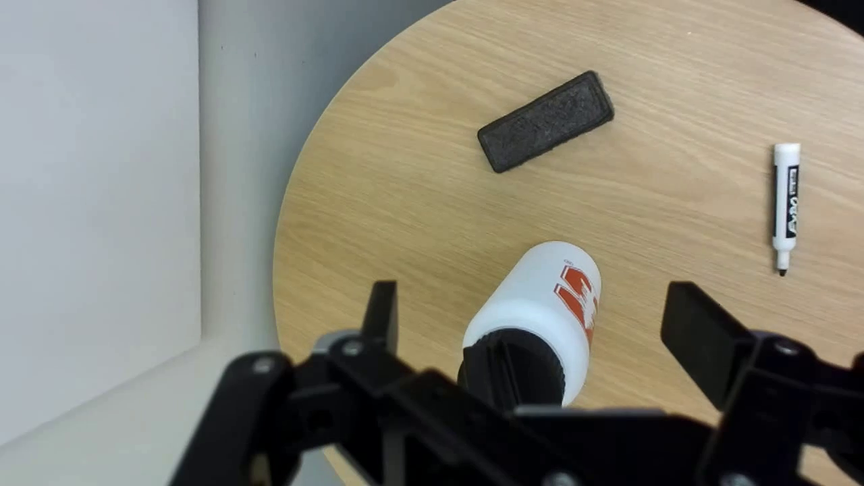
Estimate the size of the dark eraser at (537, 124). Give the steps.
True size ~ 12.3 cm
Endpoints: (484, 151), (605, 92)
Size in pixels = sqrt((605 - 484)**2 + (151 - 92)**2) = 135 px
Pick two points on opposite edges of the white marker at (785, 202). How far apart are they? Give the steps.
True size ~ 11.8 cm
Endpoints: (783, 275), (787, 143)
Size in pixels = sqrt((787 - 783)**2 + (275 - 143)**2) = 132 px
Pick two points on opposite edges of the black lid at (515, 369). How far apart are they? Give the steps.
True size ~ 6.7 cm
Endpoints: (459, 369), (562, 369)
Size in pixels = 562 - 459 = 103 px
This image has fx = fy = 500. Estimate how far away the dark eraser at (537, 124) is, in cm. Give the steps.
Depth = focal length * true size / size in pixels = 500 * 12.3 / 135 = 45.6 cm
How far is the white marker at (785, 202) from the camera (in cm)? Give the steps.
Depth = focal length * true size / size in pixels = 500 * 11.8 / 132 = 44.7 cm
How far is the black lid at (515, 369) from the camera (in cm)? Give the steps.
Depth = focal length * true size / size in pixels = 500 * 6.7 / 103 = 32.5 cm
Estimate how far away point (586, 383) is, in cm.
54.1
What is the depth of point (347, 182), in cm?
58.8
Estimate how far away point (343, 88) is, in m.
0.561
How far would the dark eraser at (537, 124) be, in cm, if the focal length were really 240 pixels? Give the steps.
Depth = focal length * true size / size in pixels = 240 * 12.3 / 135 = 21.9 cm
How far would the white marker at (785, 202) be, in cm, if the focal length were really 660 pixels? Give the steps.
Depth = focal length * true size / size in pixels = 660 * 11.8 / 132 = 59.0 cm
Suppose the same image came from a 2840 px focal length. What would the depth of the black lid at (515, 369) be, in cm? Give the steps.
Depth = focal length * true size / size in pixels = 2840 * 6.7 / 103 = 184.7 cm
